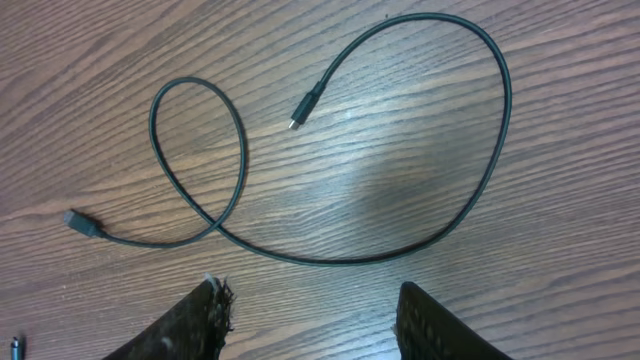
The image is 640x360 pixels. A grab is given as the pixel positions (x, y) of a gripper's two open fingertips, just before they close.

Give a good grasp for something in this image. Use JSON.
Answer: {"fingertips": [[83, 239], [92, 205]]}

